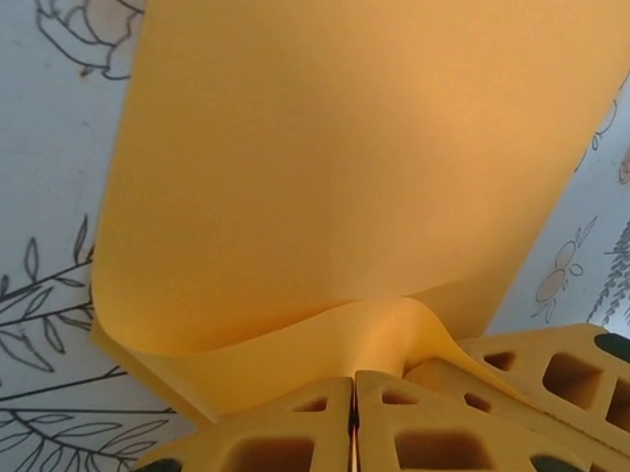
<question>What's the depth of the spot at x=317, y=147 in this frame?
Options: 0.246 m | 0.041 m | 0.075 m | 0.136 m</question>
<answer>0.075 m</answer>
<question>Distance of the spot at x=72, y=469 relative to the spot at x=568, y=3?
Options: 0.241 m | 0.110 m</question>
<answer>0.110 m</answer>
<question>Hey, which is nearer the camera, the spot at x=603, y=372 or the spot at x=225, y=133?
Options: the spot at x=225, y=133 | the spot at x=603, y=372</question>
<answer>the spot at x=225, y=133</answer>
